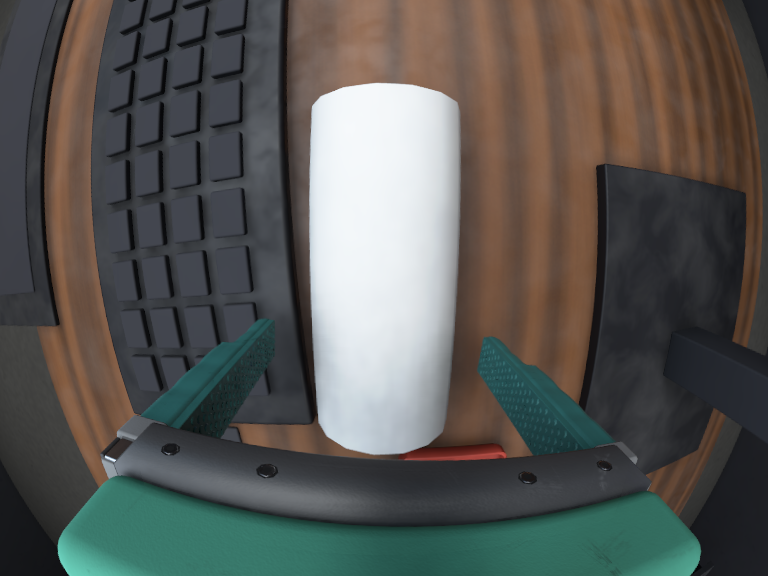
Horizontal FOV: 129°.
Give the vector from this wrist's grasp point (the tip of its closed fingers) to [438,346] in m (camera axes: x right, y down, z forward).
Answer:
(0.033, -0.005, -0.024)

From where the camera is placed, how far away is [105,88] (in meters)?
0.192

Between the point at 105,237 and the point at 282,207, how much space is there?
168 mm

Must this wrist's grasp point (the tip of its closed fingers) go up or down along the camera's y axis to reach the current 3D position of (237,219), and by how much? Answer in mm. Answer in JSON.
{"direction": "up", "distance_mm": 83}

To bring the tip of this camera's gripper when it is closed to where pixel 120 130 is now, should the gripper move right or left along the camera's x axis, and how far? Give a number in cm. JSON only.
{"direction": "left", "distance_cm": 20.9}

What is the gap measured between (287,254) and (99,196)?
0.609 ft

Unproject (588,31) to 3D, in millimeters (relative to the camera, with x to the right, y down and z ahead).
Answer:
(191, -239, 212)

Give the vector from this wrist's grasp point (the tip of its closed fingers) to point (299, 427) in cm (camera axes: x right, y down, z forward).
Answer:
(-7.2, 8.7, 7.2)

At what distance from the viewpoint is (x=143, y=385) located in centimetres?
23.8

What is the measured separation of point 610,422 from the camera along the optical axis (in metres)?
0.275

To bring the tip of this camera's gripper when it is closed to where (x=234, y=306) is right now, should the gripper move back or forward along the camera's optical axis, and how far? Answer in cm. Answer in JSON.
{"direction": "forward", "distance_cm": 2.2}

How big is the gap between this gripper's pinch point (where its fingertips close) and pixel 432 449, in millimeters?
138

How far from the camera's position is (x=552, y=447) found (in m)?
0.110

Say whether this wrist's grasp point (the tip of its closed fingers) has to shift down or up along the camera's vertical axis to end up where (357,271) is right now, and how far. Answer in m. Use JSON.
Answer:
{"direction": "up", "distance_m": 0.044}

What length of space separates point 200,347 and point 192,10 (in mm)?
275

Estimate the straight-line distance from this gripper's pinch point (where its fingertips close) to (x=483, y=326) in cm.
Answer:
10.1

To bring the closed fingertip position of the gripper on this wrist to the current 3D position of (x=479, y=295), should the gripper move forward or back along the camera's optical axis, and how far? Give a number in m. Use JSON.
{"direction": "forward", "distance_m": 0.053}

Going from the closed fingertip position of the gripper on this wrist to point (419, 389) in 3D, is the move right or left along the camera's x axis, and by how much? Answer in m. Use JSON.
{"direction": "right", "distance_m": 0.022}

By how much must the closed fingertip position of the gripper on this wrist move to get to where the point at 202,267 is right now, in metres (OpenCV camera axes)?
(-0.127, -0.051, 0.015)

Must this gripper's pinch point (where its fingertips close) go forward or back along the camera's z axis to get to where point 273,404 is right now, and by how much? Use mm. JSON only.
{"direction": "forward", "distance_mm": 47}
